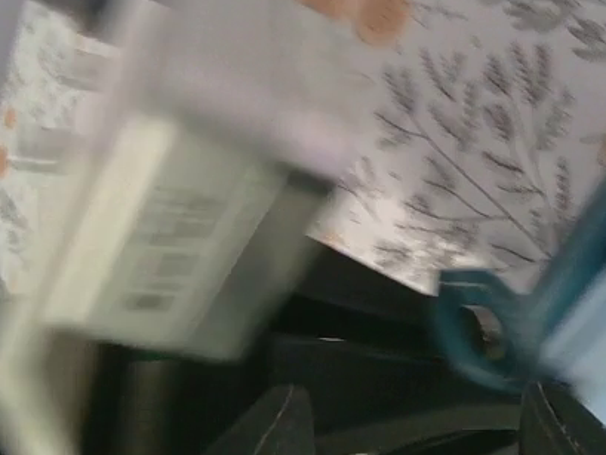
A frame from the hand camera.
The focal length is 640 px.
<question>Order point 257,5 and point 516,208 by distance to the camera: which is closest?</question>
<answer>point 257,5</answer>
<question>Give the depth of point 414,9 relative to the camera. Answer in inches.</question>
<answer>9.6 inches</answer>
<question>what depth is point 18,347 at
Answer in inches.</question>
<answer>3.5 inches</answer>
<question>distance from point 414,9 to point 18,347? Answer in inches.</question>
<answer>7.9 inches</answer>
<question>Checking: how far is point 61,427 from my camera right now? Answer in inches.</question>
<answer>4.1 inches</answer>
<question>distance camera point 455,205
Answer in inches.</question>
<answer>8.9 inches</answer>
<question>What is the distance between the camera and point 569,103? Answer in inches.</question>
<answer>7.6 inches</answer>
